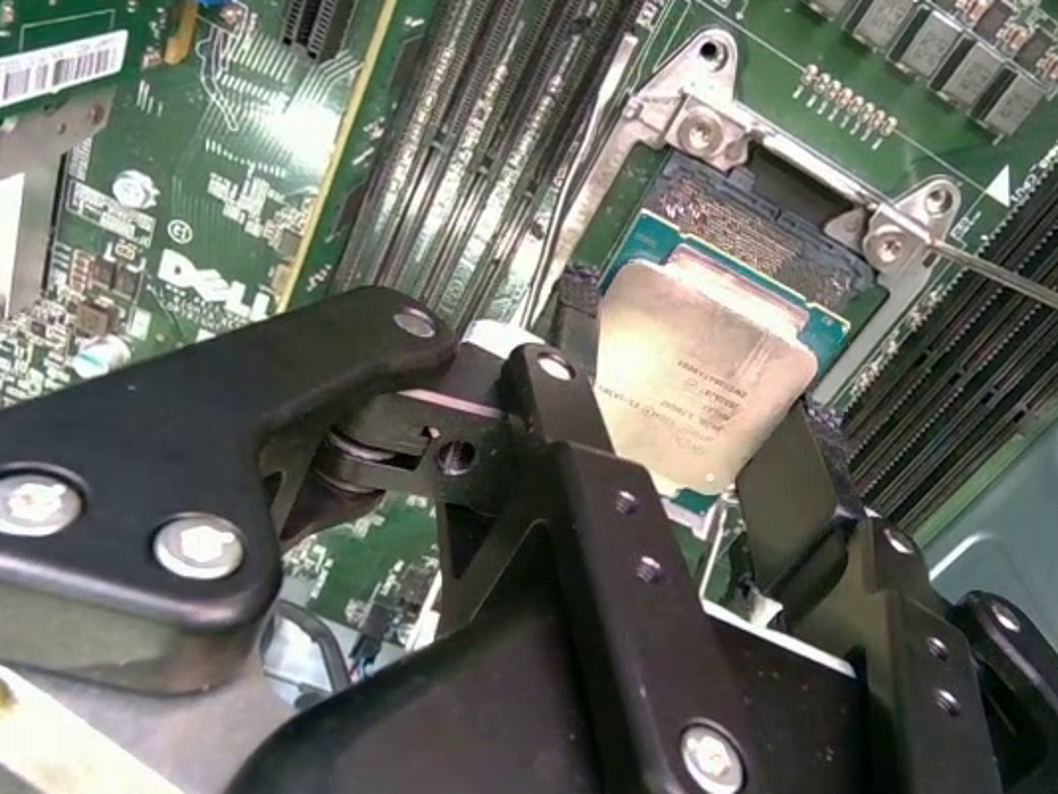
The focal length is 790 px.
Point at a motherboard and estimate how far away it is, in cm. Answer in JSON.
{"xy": [175, 262], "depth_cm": 17.6}
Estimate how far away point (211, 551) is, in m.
0.06
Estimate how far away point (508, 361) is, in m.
0.11
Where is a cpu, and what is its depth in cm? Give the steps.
Position in the image: (712, 361)
Edge pixels: (599, 303), (777, 422)
Apparent size = √((777 - 599)² + (422 - 303)²) = 214 px
Real size ≈ 4.2 cm
Distance from the camera = focal length · real size / apparent size = 790 · 4.2 / 214 = 15.5 cm
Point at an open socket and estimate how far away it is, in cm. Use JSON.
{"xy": [777, 210], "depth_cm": 16.3}
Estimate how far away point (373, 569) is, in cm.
22.7
